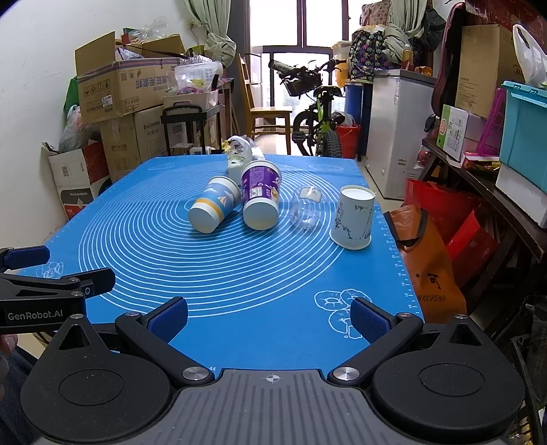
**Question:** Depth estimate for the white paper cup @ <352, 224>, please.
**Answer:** ~36.3 cm.

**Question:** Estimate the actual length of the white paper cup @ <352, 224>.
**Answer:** ~9.9 cm.

